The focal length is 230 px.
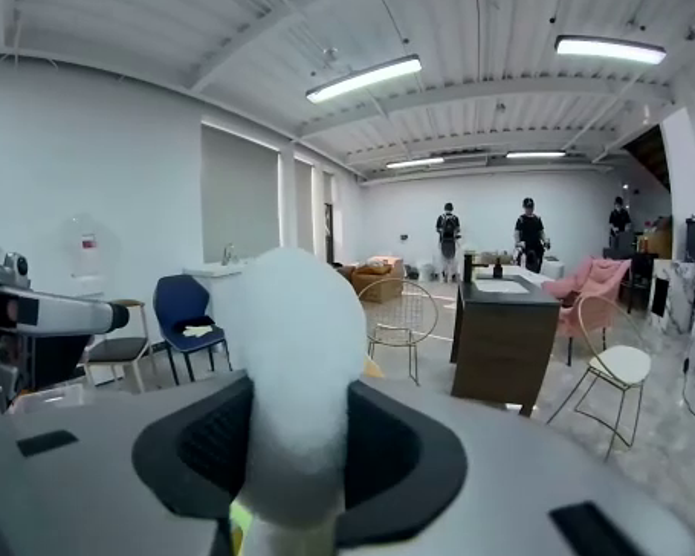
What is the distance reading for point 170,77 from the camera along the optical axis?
52.94 inches

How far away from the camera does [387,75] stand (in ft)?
5.567

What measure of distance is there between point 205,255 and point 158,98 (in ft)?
5.896

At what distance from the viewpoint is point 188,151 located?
186.6 cm

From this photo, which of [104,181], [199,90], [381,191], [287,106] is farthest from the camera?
[381,191]

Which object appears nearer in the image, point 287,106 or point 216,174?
point 216,174

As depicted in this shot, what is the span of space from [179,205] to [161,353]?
1508mm

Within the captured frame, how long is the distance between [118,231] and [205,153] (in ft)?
4.448

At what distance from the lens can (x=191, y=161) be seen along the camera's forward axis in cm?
191.7

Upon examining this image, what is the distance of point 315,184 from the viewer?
14.271ft

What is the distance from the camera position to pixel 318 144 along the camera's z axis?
377.8 cm

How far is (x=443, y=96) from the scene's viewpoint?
2.333m

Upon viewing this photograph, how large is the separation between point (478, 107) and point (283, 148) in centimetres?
310.1

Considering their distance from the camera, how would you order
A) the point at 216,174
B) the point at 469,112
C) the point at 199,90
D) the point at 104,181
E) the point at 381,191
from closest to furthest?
the point at 104,181 < the point at 199,90 < the point at 216,174 < the point at 469,112 < the point at 381,191

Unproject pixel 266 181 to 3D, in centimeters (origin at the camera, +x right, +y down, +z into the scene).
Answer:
(-119.1, -147.2, 314.9)

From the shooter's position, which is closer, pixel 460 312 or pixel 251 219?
pixel 460 312

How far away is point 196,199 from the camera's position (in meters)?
2.034

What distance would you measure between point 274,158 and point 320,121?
92.7 centimetres

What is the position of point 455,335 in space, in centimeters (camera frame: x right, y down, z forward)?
(88.8, 46.6, 184.2)

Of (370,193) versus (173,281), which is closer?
(173,281)

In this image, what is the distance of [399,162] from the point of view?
4.544m

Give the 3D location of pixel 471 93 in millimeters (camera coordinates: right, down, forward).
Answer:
(1581, -2131, 2202)

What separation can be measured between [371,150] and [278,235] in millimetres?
2735
